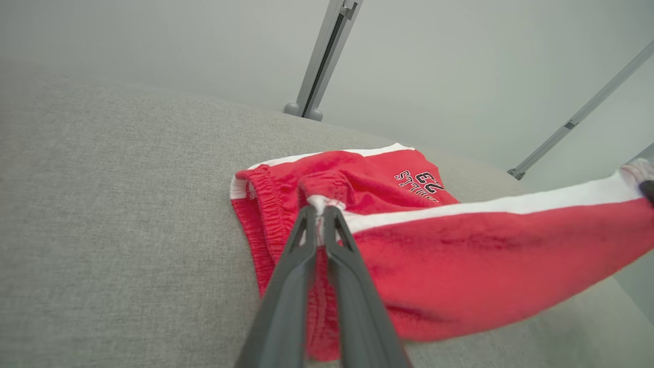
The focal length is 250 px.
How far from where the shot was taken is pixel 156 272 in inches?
6.03

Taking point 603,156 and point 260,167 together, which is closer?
point 260,167

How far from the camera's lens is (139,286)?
14.5 cm

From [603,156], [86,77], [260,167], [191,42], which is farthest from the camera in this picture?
[603,156]

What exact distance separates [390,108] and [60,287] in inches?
31.19

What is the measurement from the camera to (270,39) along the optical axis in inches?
22.30

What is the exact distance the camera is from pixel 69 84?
24.9 cm

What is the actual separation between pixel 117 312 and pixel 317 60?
0.644 metres

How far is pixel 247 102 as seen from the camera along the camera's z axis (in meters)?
0.664

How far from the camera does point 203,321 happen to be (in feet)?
0.479

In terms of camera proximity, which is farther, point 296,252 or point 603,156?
point 603,156

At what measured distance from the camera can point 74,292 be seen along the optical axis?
0.131m

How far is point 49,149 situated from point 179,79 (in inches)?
18.99

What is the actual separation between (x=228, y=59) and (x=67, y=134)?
0.460 m

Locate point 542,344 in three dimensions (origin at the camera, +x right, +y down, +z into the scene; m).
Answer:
(0.218, 0.152, 0.244)

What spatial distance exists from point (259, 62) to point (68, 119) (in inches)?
18.30

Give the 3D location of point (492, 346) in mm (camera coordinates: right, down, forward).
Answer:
(145, 134, 216)

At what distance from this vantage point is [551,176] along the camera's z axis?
1.181 meters

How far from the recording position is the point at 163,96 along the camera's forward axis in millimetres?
295

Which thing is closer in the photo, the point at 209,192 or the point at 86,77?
the point at 209,192

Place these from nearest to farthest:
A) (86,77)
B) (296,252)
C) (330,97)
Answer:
1. (296,252)
2. (86,77)
3. (330,97)

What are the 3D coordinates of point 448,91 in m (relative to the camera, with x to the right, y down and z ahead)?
(0.373, -0.320, 0.771)

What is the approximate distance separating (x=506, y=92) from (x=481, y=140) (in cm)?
19.5
